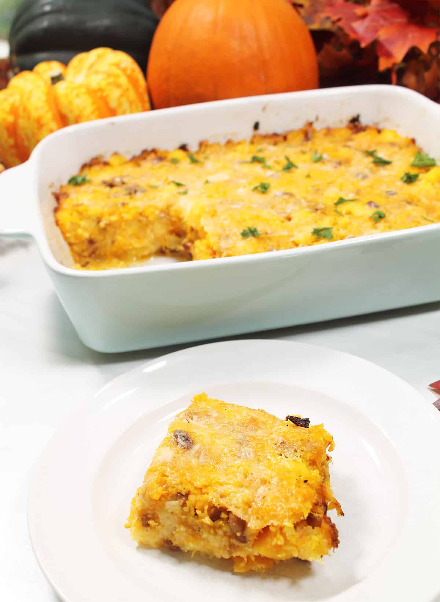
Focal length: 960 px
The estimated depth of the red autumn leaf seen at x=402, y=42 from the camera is 0.756 m.
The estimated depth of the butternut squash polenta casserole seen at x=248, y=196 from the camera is 0.623 m.
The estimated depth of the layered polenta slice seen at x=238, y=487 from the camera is 0.444 m.
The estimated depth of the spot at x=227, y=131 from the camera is 0.706 m.
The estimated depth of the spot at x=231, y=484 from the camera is 0.445 m.
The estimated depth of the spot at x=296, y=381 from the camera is 0.522 m.
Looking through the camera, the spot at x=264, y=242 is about 0.582 m away.
